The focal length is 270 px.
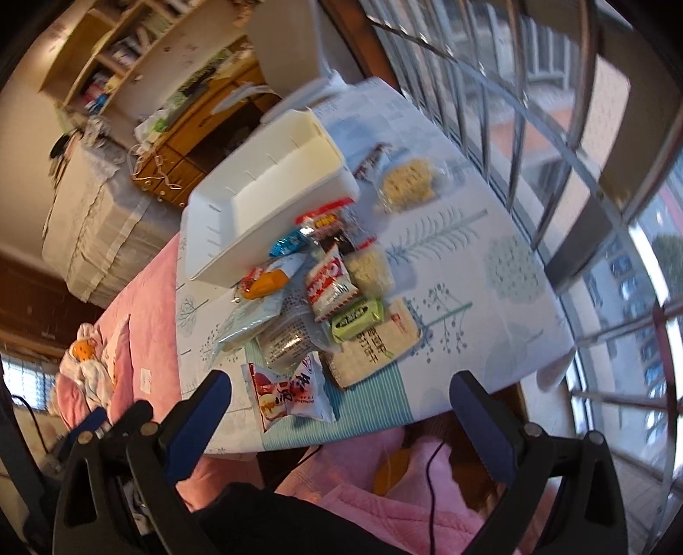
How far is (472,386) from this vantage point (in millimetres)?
88

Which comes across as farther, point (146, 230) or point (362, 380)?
point (146, 230)

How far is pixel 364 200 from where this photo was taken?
387 millimetres

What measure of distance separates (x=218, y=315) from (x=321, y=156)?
35.6 centimetres

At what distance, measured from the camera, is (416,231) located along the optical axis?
33.6 cm

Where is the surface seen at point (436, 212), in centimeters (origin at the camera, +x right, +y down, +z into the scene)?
(12.7, -8.8, 33.2)

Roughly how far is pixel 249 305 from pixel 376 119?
406mm

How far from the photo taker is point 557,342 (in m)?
0.22

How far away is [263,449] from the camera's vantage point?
0.33 meters

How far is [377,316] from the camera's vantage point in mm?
289

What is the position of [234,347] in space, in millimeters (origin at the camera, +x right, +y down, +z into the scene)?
(-137, 88, 311)

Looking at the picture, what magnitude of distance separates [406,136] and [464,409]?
43.1cm

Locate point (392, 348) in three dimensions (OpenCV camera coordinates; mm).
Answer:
(58, 78, 285)

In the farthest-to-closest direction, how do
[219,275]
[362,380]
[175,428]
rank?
[219,275] → [362,380] → [175,428]

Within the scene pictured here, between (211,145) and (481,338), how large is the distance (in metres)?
1.77

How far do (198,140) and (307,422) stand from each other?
54.73 inches

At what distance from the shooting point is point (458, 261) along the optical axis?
29.9 cm

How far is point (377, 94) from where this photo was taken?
0.47 meters

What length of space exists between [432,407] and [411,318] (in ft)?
0.35

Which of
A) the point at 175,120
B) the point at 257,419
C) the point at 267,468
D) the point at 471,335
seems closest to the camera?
the point at 471,335

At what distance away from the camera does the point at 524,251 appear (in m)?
0.27

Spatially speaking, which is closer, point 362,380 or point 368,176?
point 362,380
